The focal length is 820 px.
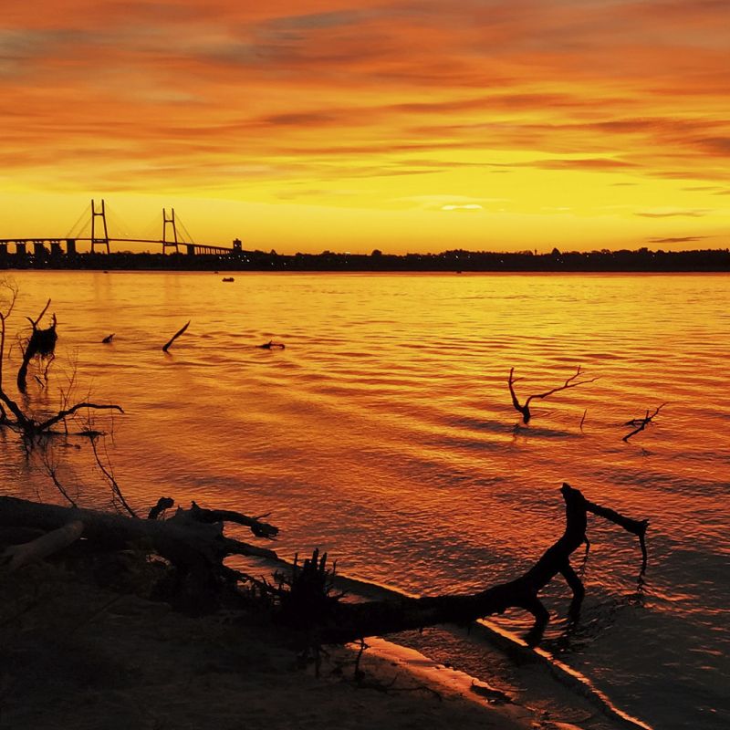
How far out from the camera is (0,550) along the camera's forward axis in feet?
23.2

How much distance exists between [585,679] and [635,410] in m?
16.5

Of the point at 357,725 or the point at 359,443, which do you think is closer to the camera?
the point at 357,725

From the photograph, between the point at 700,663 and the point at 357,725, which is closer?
the point at 357,725

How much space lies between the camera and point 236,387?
87.3ft

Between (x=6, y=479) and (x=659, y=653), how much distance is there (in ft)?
33.2

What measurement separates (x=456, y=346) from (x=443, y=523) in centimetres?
3056

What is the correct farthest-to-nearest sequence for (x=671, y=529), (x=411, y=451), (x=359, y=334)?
(x=359, y=334) → (x=411, y=451) → (x=671, y=529)

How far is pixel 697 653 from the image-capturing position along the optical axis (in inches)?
315

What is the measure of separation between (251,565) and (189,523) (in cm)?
189

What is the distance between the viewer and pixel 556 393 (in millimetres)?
25891

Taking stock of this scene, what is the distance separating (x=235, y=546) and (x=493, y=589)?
7.72 feet

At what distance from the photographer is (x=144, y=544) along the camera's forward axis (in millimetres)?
7371

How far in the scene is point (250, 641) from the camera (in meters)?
6.62

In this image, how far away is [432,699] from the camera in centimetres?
623

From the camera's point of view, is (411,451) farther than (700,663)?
Yes

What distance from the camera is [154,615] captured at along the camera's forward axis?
6887 mm

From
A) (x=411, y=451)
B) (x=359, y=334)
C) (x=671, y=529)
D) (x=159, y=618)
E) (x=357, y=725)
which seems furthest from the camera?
(x=359, y=334)

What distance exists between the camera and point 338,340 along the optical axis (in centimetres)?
4416

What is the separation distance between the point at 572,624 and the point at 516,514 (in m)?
4.10

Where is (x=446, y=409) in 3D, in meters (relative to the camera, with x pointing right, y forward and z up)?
(2.23, 22.25, -1.21)

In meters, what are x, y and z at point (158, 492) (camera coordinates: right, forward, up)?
(-3.27, 12.90, -2.01)

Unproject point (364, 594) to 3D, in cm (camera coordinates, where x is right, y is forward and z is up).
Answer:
(0, 887, -249)
